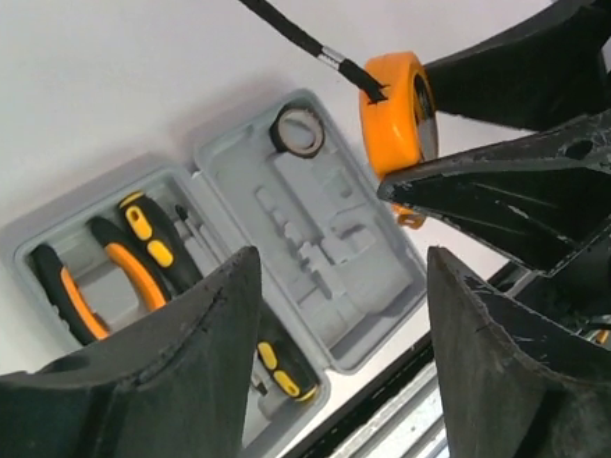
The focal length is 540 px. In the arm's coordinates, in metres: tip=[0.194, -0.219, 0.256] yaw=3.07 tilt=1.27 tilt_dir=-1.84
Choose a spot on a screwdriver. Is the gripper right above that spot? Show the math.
Screwdriver: pixel (146, 219)
Where the gripper would land: (144, 329)
Gap right in the image ≈ -0.012 m
Gap up in the image ≈ 0.065 m
Image right, in the arm's axes = (cos(yaw), sin(yaw)) = (cos(3.07), sin(3.07)) = (-0.997, 0.072)
Image up, in the arm's axes = (-sin(yaw), cos(yaw)) = (-0.072, -0.997)
Move = gap right × image right + gap up × image up = -0.012 × (-0.997, 0.072) + 0.065 × (-0.072, -0.997) = (0.007, -0.066) m
New position = tip + move = (0.194, -0.219) + (0.007, -0.066) = (0.201, -0.285) m
Length of the move = √(0.007² + (-0.066)²) = 0.066 m
Lined up (within 0.02 m)? 0.066 ≥ 0.02, so no
